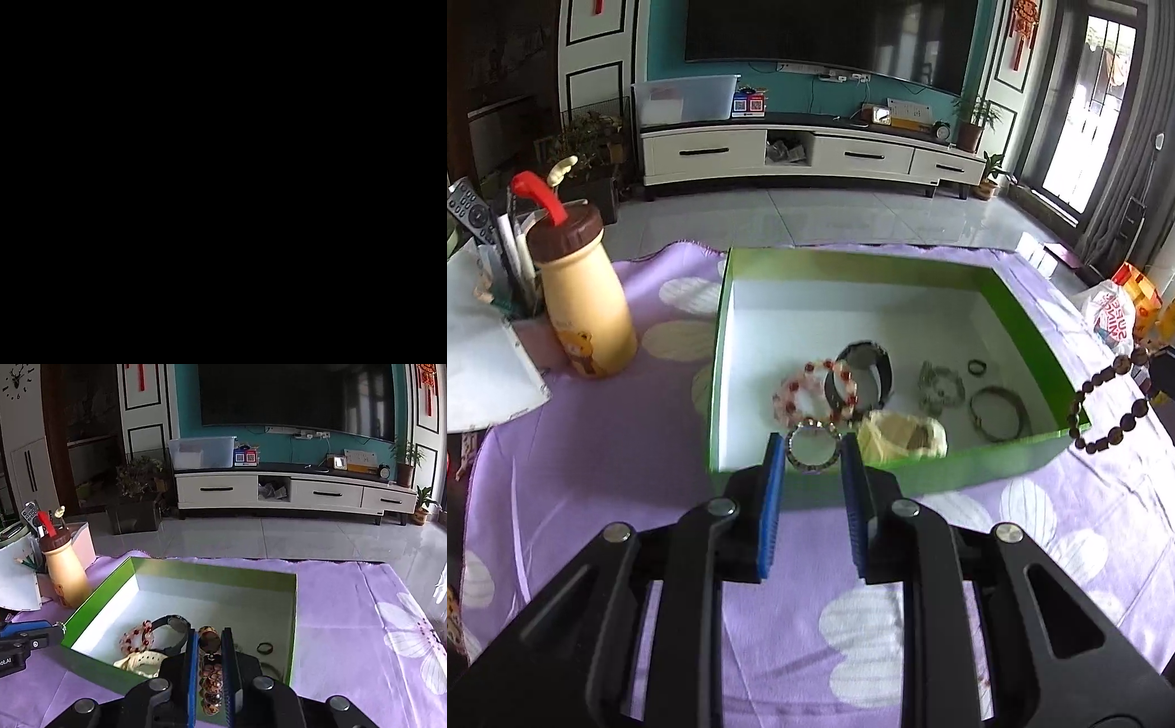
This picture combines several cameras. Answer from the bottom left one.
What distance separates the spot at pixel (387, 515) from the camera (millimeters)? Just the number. 1886
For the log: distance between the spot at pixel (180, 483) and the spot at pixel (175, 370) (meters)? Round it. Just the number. 1.01
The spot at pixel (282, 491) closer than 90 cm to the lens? no
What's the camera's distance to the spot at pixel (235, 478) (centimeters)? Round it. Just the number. 174
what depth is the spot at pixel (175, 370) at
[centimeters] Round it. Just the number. 165
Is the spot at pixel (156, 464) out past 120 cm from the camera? yes
